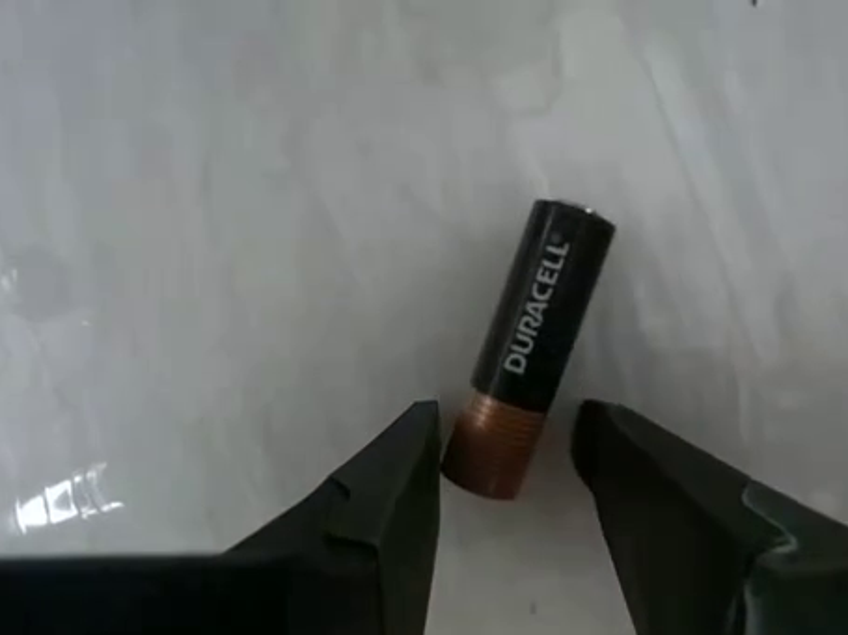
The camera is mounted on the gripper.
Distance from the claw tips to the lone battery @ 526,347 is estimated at 2 centimeters.
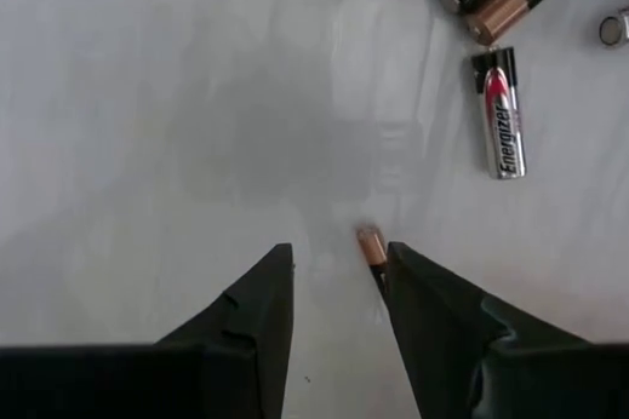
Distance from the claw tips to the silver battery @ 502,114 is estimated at 9 centimeters.
